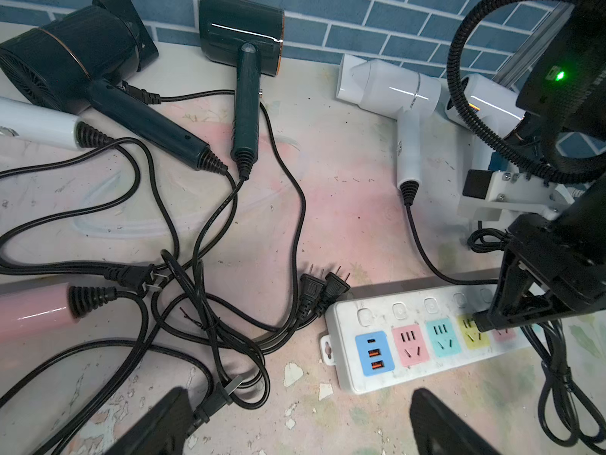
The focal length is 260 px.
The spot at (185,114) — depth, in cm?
33.3 cm
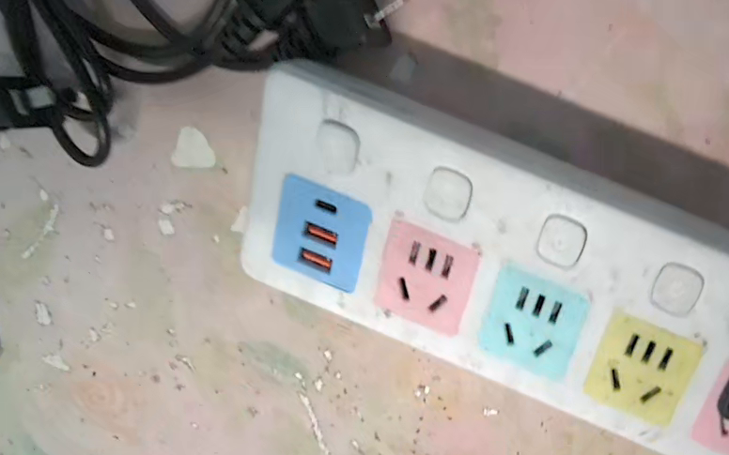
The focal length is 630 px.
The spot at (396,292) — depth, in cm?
24.1 cm
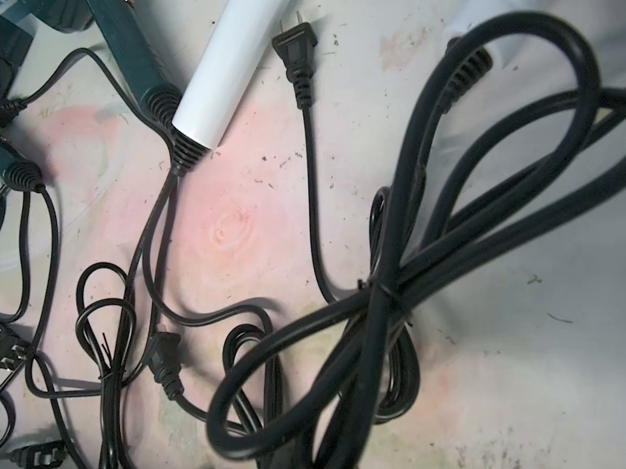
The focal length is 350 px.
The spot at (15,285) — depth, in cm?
34.3 cm
